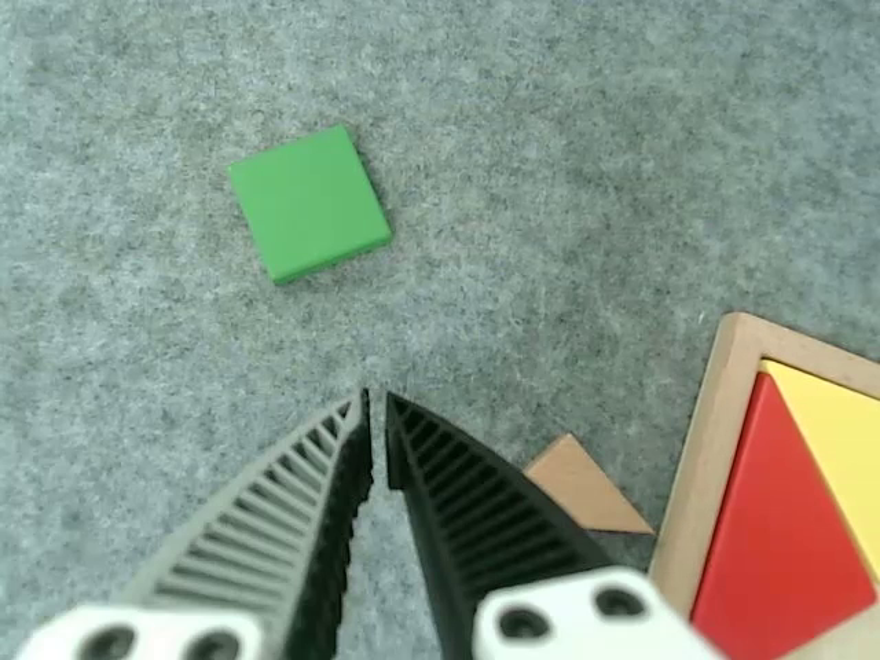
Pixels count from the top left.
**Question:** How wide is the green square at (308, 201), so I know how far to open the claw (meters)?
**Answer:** 0.04 meters

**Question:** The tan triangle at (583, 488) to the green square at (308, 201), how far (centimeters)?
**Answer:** 11 centimeters

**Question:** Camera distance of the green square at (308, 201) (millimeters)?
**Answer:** 172 millimeters

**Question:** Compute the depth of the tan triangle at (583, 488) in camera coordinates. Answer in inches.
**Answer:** 7 inches

